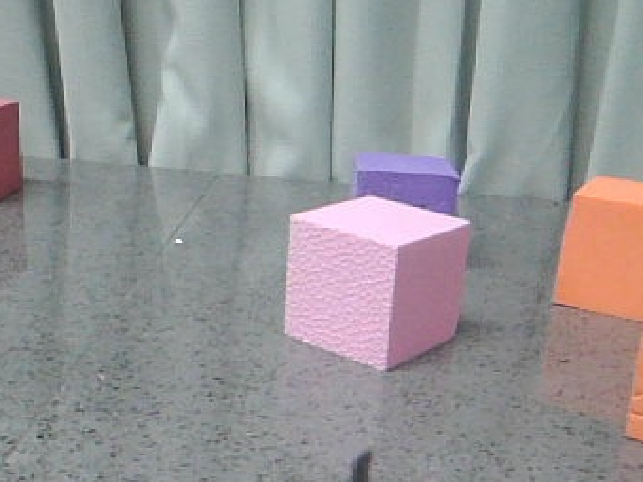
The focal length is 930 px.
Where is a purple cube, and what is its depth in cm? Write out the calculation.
Position in the image: (406, 183)
Opposite edges: (353, 167), (457, 188)
Apparent size = √((457 − 353)² + (188 − 167)²) = 106 px
True size ≈ 6.1 cm
Distance = focal length × true size ÷ apparent size = 930 × 6.1 ÷ 106 = 53.5 cm
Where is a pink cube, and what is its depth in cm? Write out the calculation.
Position in the image: (378, 281)
Opposite edges: (286, 274), (464, 293)
Apparent size = √((464 − 286)² + (293 − 274)²) = 179 px
True size ≈ 8.6 cm
Distance = focal length × true size ÷ apparent size = 930 × 8.6 ÷ 179 = 44.7 cm
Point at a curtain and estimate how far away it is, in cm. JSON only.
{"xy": [285, 23], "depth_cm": 72.4}
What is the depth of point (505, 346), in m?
0.457
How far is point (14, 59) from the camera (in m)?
0.734
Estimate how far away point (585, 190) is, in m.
0.503
